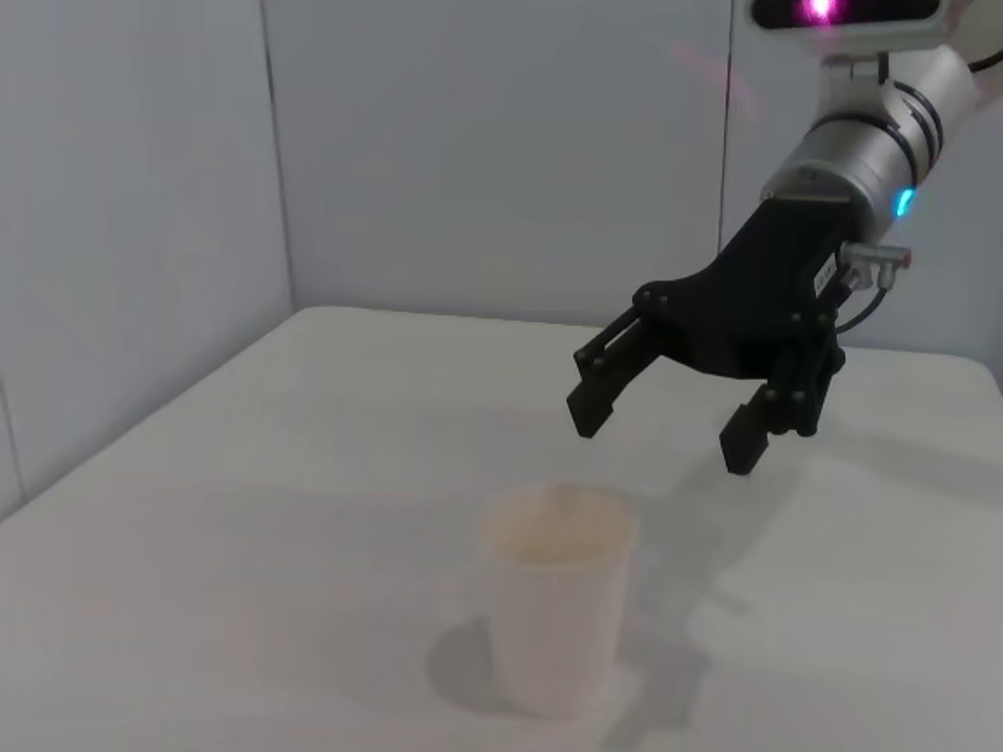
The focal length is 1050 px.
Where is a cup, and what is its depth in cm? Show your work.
Location: (555, 605)
Opposite edges: (561, 484), (561, 718)
Apparent size = 718 - 484 = 234 px
Actual size ≈ 10.0 cm
Distance from the camera = focal length × actual size / apparent size = 1050 × 10.0 / 234 = 44.9 cm
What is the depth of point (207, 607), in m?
0.53
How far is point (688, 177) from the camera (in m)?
0.88
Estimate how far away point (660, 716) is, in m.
0.46
